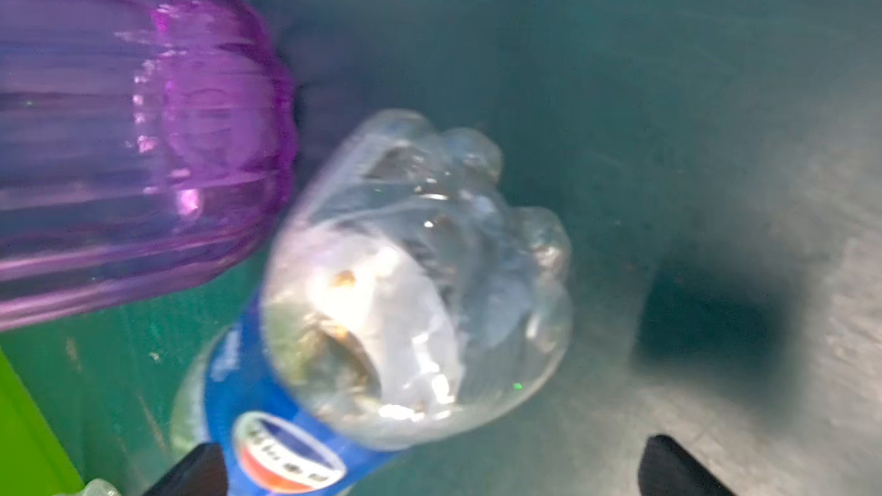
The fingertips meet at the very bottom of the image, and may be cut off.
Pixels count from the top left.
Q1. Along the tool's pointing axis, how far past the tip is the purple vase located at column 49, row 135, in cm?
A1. around 3.6 centimeters

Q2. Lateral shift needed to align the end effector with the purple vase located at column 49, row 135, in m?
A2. 0.083 meters left

